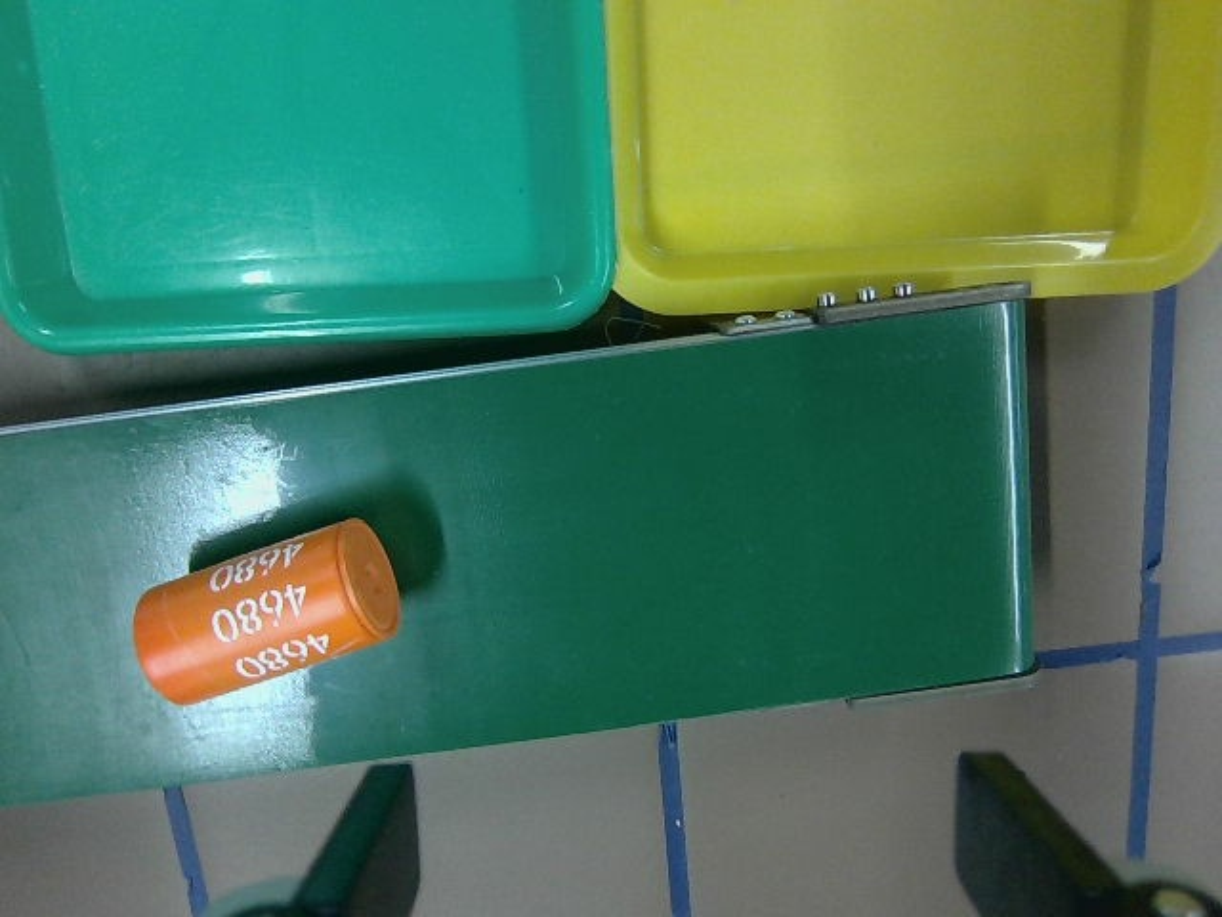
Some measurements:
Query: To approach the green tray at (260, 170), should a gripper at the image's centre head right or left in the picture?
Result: left
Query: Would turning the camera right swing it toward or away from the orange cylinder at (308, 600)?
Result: away from
